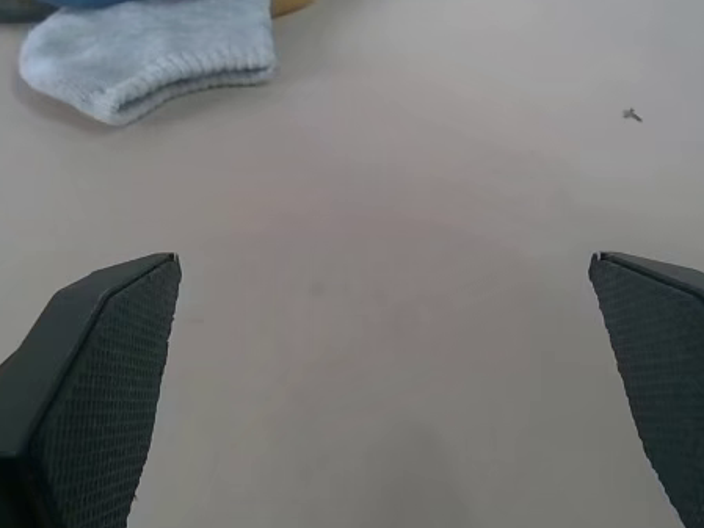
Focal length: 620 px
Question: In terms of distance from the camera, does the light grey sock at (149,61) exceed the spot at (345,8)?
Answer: no

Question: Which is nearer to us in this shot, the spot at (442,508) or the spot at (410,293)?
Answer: It looks like the spot at (442,508) is nearer.

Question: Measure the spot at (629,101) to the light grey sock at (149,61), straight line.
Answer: That's roughly 18.4 cm.

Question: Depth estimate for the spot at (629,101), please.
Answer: Around 24.0 cm.

